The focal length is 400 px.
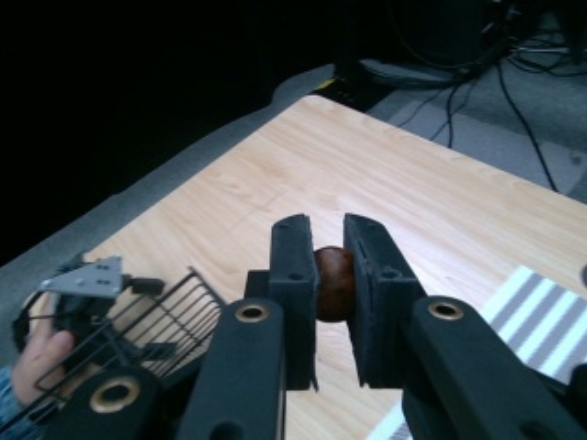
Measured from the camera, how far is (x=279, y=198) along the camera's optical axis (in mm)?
590

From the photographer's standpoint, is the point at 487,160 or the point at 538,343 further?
the point at 487,160

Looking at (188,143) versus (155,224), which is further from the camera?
(188,143)

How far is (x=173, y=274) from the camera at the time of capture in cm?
54.3

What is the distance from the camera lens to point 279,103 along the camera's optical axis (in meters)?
1.783

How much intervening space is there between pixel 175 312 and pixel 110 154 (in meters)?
1.030

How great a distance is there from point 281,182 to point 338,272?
52.6 cm

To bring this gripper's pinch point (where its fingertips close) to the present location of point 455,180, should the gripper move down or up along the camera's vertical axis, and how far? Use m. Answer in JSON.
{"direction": "up", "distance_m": 0.060}

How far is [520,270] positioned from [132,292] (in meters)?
0.454

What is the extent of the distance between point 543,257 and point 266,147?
0.432m

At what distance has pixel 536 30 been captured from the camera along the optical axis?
69.52 inches

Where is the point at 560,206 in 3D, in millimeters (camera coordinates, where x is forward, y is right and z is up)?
(474, 319, 17)

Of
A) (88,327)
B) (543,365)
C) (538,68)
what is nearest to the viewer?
(543,365)

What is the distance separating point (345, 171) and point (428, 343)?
0.545 m

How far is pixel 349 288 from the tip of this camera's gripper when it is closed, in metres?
0.024

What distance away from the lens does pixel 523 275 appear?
42.9 centimetres

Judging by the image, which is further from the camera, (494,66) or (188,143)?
(494,66)

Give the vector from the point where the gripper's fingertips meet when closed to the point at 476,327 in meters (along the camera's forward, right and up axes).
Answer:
(-0.049, 0.021, -0.011)

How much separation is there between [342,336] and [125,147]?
3.936 ft

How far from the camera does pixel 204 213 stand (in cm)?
60.7

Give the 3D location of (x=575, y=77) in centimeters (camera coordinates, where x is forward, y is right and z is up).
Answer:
(157.0, 111.7, 56.4)

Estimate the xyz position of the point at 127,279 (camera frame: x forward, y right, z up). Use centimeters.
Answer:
(49.1, -20.5, -7.4)

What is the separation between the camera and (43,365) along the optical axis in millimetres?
392

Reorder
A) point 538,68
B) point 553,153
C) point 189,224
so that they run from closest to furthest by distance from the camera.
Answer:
point 189,224 < point 553,153 < point 538,68

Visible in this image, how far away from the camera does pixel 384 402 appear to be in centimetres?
38.1

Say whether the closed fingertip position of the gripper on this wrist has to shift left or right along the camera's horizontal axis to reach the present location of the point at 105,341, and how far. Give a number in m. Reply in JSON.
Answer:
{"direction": "left", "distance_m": 0.202}

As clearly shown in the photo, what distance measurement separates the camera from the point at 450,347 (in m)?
0.059
